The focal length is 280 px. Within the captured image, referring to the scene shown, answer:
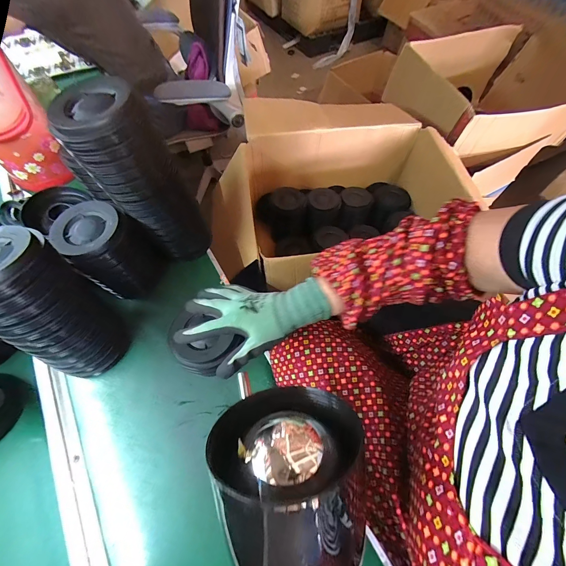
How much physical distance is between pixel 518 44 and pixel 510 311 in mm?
1816

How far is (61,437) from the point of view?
0.454m

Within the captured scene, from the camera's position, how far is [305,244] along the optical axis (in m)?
1.029

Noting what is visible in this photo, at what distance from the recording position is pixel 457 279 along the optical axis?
313 mm

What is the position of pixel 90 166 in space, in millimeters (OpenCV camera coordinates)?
(-269, -164, 388)

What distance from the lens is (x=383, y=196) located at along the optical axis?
0.988 metres

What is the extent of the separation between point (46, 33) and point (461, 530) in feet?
4.586

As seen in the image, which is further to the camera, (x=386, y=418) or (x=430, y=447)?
(x=386, y=418)

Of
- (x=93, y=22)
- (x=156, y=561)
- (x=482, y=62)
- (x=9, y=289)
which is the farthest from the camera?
(x=482, y=62)

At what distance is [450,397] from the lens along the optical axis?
0.267 metres

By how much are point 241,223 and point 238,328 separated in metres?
0.459

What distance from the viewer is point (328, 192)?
99.7 centimetres

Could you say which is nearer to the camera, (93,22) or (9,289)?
(9,289)

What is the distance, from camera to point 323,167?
103.1cm

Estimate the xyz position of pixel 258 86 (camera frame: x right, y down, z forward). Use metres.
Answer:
(-0.176, -1.447, 2.033)

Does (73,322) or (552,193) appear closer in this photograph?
(73,322)

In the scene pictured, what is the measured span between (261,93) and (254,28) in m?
0.457

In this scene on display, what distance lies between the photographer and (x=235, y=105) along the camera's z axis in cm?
110.7

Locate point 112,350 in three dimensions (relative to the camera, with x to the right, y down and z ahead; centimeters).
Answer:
(-31.0, 12.4, 50.7)

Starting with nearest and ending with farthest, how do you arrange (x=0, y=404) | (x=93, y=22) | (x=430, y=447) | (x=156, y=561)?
(x=430, y=447) < (x=156, y=561) < (x=0, y=404) < (x=93, y=22)

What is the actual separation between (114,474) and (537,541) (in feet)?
1.693

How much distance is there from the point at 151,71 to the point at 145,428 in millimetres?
1230

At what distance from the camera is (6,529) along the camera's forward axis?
413 mm
